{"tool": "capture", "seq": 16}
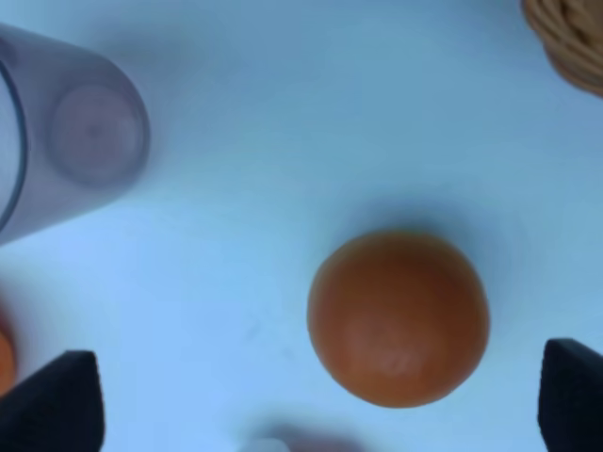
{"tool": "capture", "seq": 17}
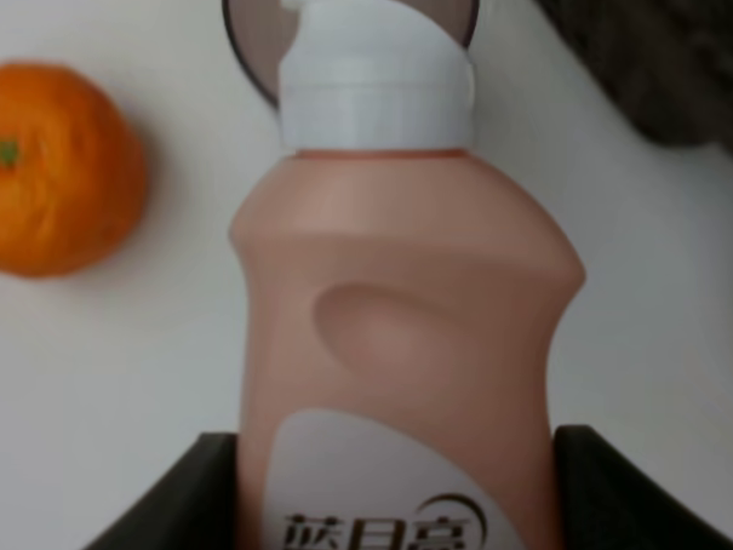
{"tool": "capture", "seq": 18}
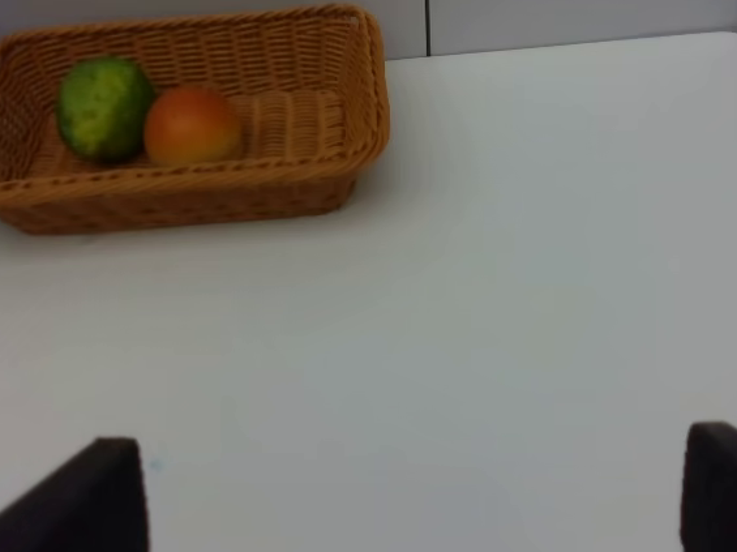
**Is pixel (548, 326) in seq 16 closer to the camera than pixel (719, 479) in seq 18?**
no

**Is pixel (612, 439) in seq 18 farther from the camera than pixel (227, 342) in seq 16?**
yes

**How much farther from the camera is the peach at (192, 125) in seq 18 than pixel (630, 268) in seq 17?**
21.7 centimetres

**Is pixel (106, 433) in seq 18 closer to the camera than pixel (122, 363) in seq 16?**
no

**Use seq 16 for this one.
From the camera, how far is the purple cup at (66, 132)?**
15.7 centimetres

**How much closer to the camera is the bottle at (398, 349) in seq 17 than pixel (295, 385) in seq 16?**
15.5 centimetres

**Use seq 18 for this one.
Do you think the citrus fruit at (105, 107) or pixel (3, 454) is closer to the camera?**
pixel (3, 454)

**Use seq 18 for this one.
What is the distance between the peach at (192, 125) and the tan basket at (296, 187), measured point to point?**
8.1 centimetres

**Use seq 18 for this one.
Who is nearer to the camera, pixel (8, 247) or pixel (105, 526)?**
pixel (105, 526)

